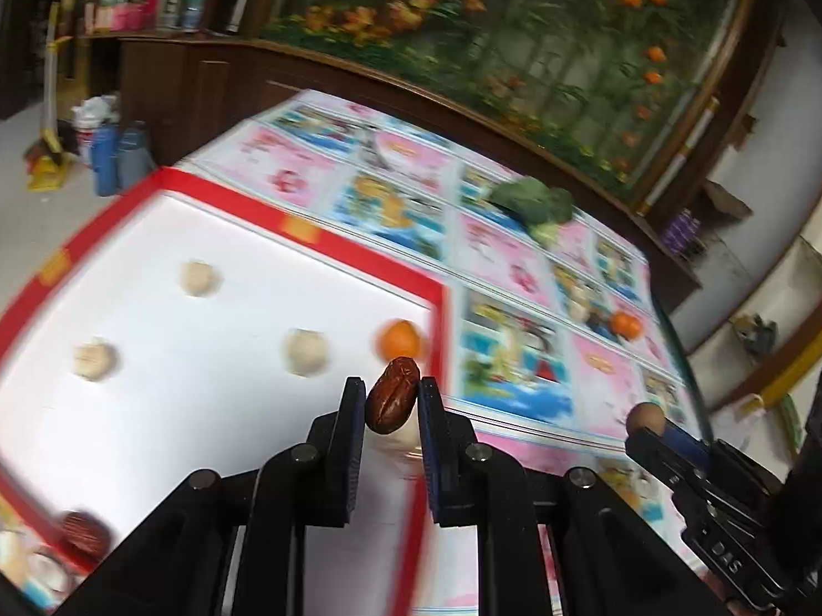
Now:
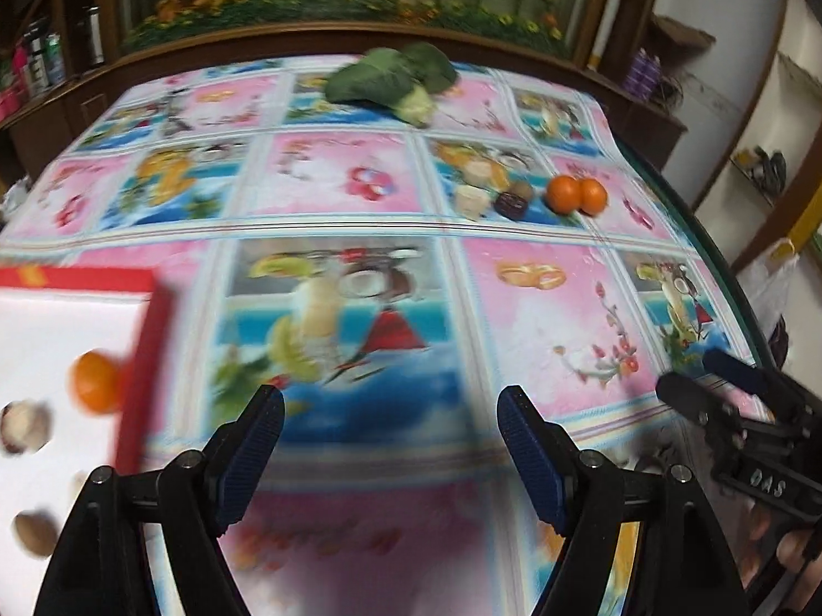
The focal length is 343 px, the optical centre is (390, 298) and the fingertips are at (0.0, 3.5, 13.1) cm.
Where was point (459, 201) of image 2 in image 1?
[569, 309]
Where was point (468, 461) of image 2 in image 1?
[581, 443]
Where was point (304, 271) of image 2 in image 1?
[500, 320]
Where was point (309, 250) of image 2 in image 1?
[503, 310]
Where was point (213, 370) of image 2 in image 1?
[461, 360]
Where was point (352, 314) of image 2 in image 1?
[527, 354]
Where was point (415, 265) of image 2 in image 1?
[551, 339]
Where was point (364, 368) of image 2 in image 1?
[535, 384]
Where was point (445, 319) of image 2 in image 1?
[564, 371]
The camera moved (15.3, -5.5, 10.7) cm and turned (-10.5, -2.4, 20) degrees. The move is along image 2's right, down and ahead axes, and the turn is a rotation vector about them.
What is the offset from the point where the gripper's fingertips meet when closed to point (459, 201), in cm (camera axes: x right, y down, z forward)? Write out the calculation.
Match in image 1: (569, 309)
Lens distortion: too large to triangulate
Depth by eye ≈ 22.0 cm
Right of the camera ≈ 4.6 cm
Down from the camera ≈ -6.6 cm
From the fingertips = (right, down, depth) - fingertips = (4.6, -6.6, 22.0) - (0.0, 3.5, 13.1) = (4.6, -10.1, 8.9) cm
Between the fingers? no
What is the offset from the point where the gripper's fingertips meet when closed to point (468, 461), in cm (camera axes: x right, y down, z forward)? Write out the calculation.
Match in image 1: (581, 443)
Lens distortion: large, but it has little effect on this depth
Corrected for the turn = (581, 443) rotated by (10.5, 2.4, -20) degrees = (619, 304)
Parallax in y = 304 - 461 = -157 px
Pixels from centre = 304 - 298 = 6 px
Depth = (focal length · move down - pixels from centre · move ahead) / parallax = (343 · (-5.5) - 6 · 10.7) / (-157) = (-1886.5 - 64.2) / (-157) = -1950.7 / (-157) = 12.4 cm
Right of the camera ≈ 3.1 cm
Down from the camera ≈ 6.5 cm
From the fingertips = (right, down, depth) - fingertips = (3.1, 6.5, 12.4) - (0.0, 3.5, 13.1) = (3.1, 3.0, -0.7) cm
Between the fingers? no
